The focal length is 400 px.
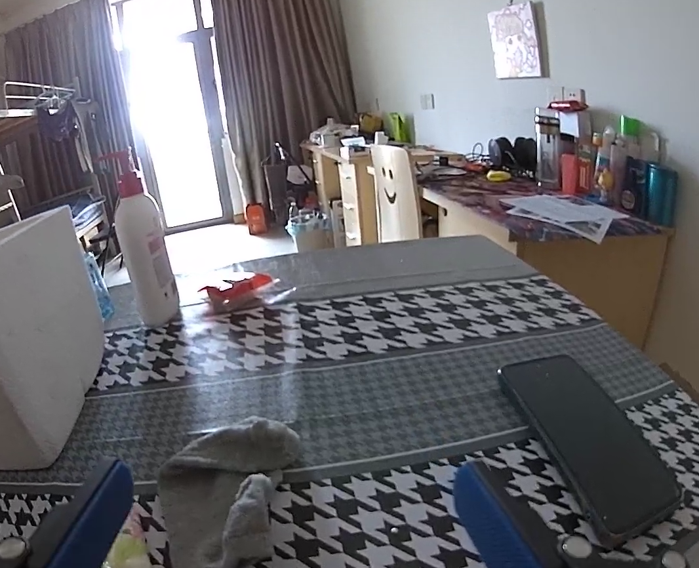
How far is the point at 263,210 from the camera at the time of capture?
11.682 ft

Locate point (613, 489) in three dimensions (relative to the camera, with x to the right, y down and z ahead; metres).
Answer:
(0.159, 0.108, 0.174)

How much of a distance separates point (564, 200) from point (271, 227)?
9.551 feet

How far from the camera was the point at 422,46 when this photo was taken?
6.513 feet

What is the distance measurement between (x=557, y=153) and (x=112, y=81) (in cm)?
367.4

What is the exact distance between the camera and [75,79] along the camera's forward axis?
278.0cm

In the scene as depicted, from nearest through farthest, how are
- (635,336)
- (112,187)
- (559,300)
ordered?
1. (559,300)
2. (635,336)
3. (112,187)

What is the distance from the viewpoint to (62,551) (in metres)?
0.052

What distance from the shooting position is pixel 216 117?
137.22 inches

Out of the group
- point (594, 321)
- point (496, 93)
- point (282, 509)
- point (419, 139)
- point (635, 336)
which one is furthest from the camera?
point (419, 139)

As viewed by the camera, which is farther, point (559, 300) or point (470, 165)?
point (470, 165)

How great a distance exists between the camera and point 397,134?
253.4 cm

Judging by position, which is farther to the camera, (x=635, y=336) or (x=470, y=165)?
(x=470, y=165)

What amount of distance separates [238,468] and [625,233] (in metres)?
0.838

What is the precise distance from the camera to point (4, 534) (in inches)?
5.88

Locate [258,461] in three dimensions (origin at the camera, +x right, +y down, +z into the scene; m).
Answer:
(-0.053, 0.104, 0.216)

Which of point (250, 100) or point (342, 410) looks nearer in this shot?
point (342, 410)

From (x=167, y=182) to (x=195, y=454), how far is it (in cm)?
393.4

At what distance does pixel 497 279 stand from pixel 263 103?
3.504 m

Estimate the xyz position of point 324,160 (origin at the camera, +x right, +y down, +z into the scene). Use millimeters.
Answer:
(-147, -840, 2638)

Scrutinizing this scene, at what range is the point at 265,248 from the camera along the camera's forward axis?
3050 mm

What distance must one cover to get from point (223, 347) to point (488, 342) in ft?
0.801

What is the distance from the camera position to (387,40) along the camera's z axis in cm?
245.5
